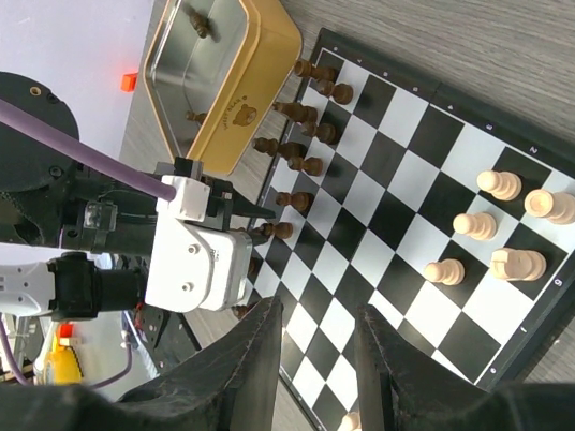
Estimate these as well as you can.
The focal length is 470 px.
1. Determine how far the end effector tips are from the board located at 402,182. [inches] Tell me briefly.
From the fingertips, the distance to the board located at 402,182 comes to 7.5 inches.
